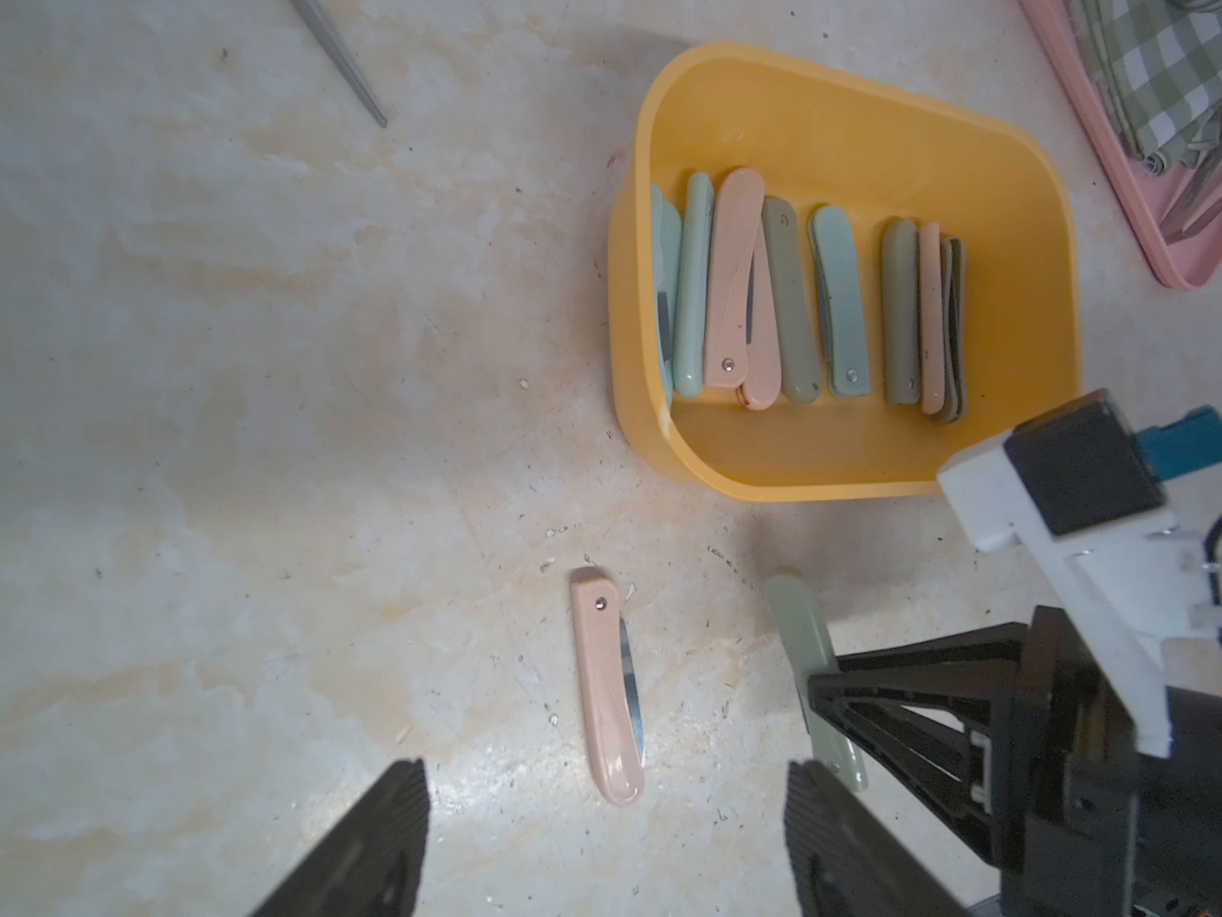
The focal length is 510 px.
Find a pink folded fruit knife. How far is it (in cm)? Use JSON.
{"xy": [606, 690], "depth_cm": 23.1}
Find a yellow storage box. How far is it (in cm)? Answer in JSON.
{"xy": [641, 159], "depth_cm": 18.6}
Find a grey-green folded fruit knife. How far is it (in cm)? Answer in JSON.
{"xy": [796, 627], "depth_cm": 23.9}
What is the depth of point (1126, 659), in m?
0.145
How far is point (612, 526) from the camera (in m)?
0.245
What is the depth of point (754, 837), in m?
0.263
